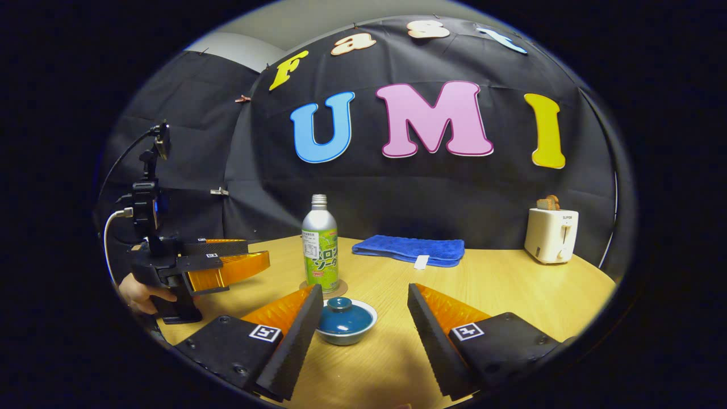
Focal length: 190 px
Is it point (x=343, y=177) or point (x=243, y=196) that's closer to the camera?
point (x=343, y=177)
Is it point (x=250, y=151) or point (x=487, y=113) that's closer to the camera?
point (x=487, y=113)
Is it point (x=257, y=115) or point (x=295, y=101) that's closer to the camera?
point (x=295, y=101)
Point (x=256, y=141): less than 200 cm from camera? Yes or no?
yes
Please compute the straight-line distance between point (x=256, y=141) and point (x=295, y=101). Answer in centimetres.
46.1 cm
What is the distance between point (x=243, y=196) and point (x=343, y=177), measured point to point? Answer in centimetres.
73.4 cm
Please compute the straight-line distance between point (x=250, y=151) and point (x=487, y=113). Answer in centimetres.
132.4 cm
